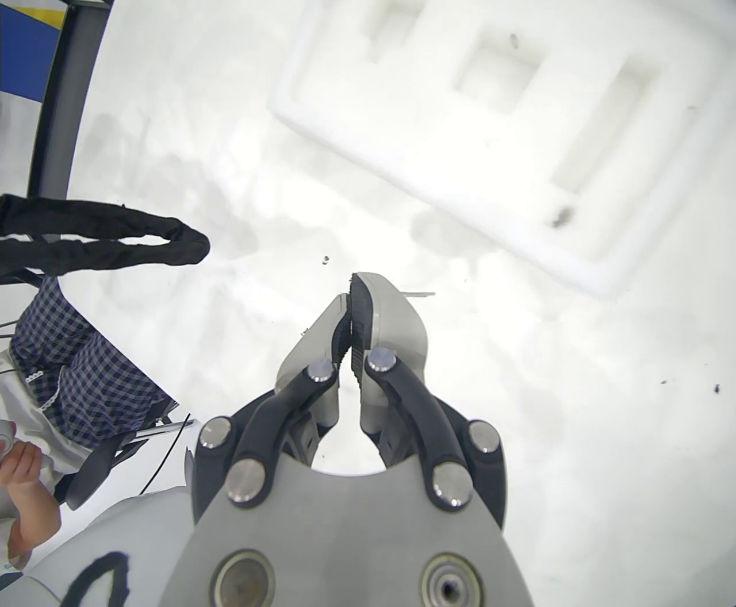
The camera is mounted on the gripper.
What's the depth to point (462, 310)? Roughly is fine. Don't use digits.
Twenty-five centimetres

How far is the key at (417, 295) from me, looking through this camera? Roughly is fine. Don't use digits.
Twenty-six centimetres

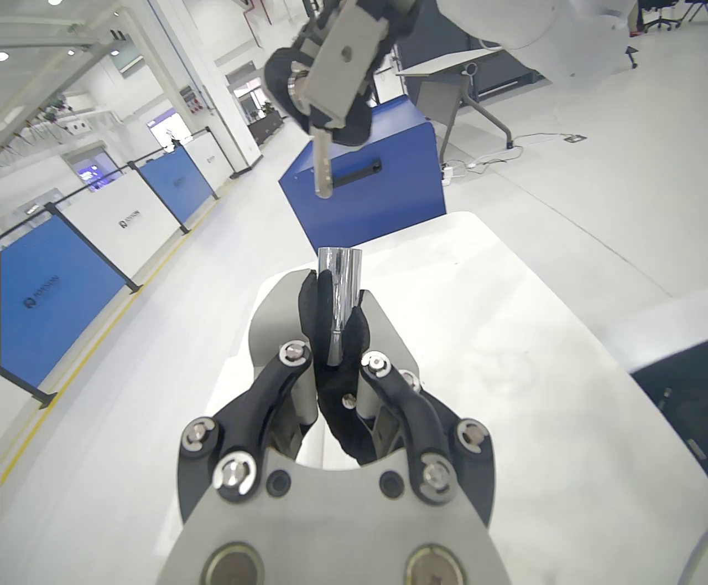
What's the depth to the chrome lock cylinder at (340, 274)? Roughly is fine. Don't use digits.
Twelve centimetres

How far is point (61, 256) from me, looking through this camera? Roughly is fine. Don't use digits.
Two hundred forty centimetres

